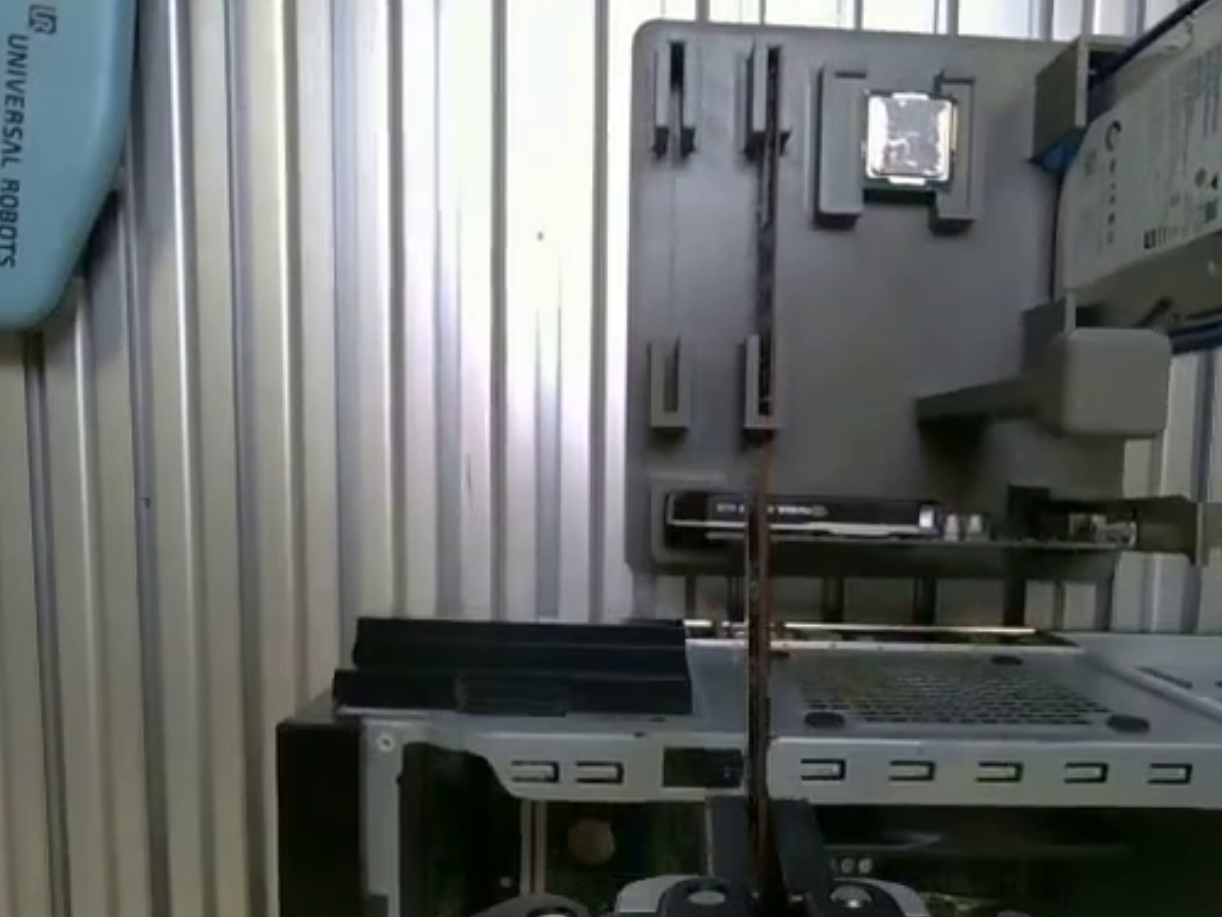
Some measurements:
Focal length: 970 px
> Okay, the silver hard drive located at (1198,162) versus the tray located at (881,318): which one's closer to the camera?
Going with the silver hard drive.
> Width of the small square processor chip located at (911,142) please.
It's about 3.4 centimeters across.
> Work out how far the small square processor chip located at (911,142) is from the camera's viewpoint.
Maybe 36.7 centimeters.
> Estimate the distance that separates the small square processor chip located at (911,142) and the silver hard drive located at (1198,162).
The distance is about 11.0 centimeters.
